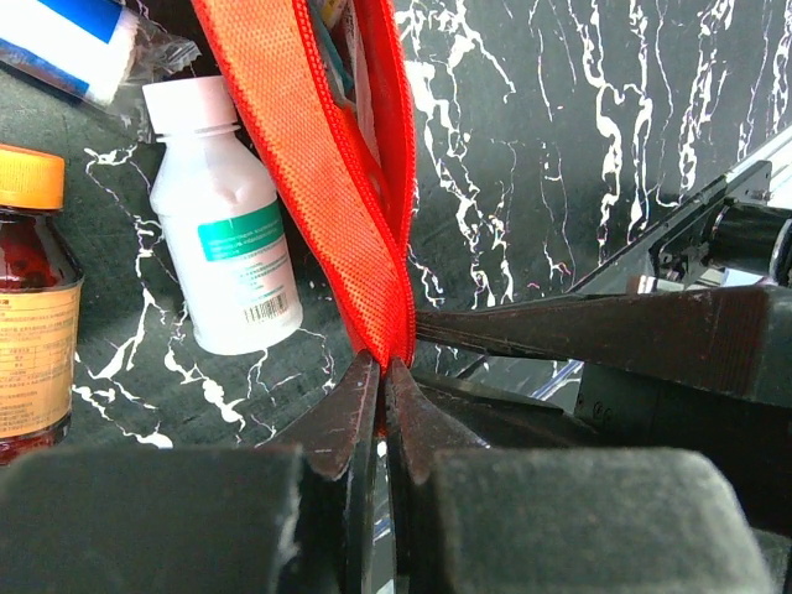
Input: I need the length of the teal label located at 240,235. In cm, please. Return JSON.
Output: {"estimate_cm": 3.0}
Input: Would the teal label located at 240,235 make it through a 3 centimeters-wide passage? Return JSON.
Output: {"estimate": true}
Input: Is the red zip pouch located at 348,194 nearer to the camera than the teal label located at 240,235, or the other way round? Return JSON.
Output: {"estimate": "red zip pouch"}
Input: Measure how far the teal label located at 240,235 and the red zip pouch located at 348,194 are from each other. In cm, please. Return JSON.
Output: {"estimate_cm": 7.0}
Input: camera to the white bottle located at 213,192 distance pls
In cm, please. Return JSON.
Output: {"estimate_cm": 16.7}
